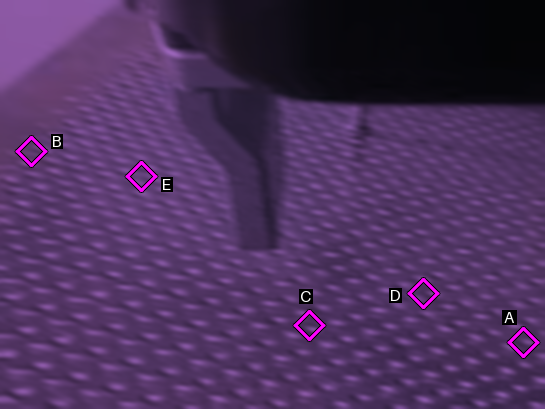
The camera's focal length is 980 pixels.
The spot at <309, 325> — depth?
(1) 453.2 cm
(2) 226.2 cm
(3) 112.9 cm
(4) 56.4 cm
4

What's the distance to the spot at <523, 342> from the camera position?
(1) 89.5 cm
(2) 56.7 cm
2

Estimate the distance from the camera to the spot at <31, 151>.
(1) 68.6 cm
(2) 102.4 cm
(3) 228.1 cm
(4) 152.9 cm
1

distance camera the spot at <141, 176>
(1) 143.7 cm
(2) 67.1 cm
2

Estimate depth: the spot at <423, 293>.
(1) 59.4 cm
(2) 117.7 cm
1

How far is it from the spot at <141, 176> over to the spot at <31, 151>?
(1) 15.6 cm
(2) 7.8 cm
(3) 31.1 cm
2

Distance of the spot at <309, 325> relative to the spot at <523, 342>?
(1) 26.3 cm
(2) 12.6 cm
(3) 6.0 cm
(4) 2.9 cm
2

